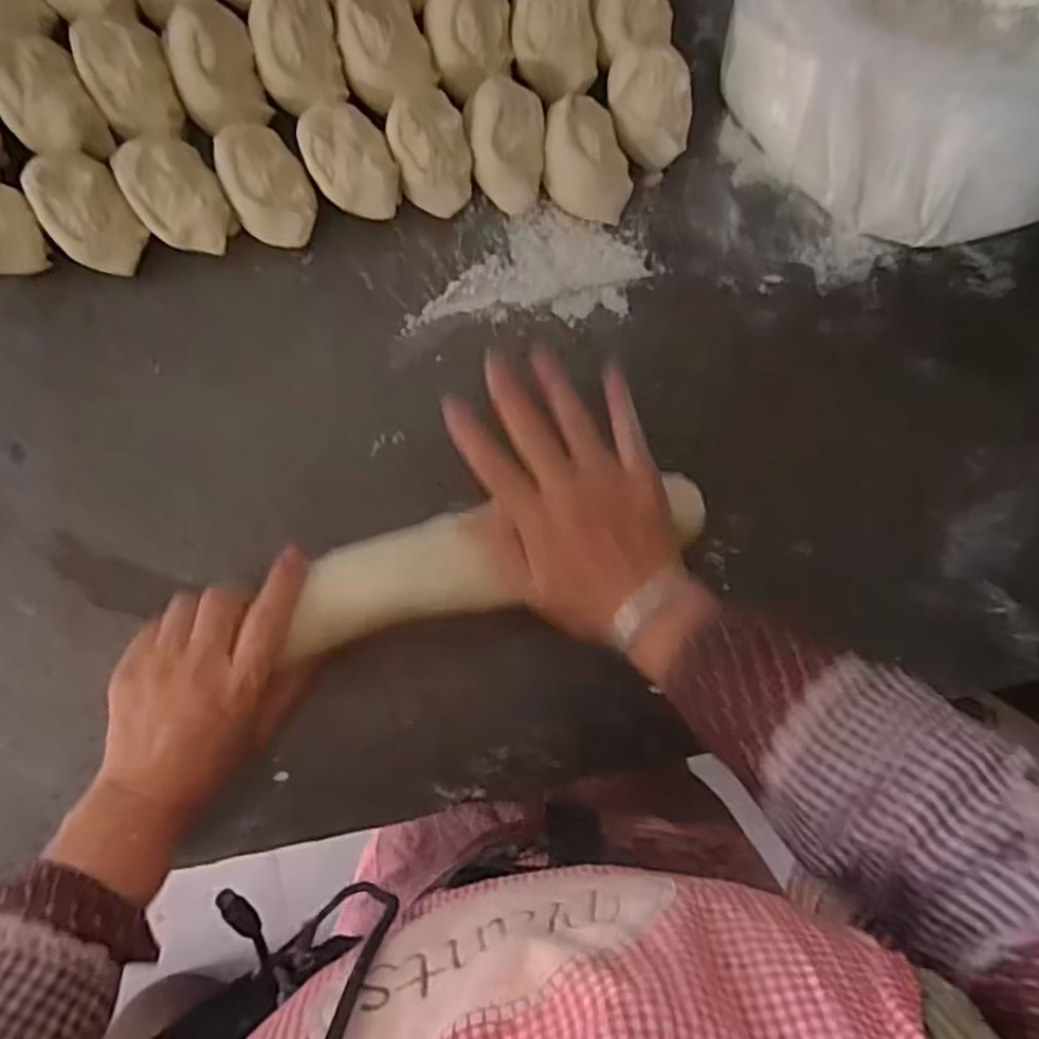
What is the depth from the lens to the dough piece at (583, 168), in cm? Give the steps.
Opposite edges: (588, 95), (588, 221)
Actual size across the line of sight ≈ 8.1 cm
Apparent size = 221 − 95 = 126 px
Focal length ≈ 740 px
Distance = focal length × actual size / apparent size = 740 × 8.1 / 126 = 47.6 cm
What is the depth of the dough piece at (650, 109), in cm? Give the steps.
Opposite edges: (650, 45), (650, 172)
Actual size across the line of sight ≈ 8.1 cm
Apparent size = 172 − 45 = 127 px
Distance = focal length × actual size / apparent size = 740 × 8.1 / 127 = 47.2 cm
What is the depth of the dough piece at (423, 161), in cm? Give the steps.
Opposite edges: (415, 92), (447, 218)
Actual size across the line of sight ≈ 8.0 cm
Apparent size = √((447 − 415)² + (218 − 92)²) = 130 px
Distance = focal length × actual size / apparent size = 740 × 8.0 / 130 = 45.5 cm
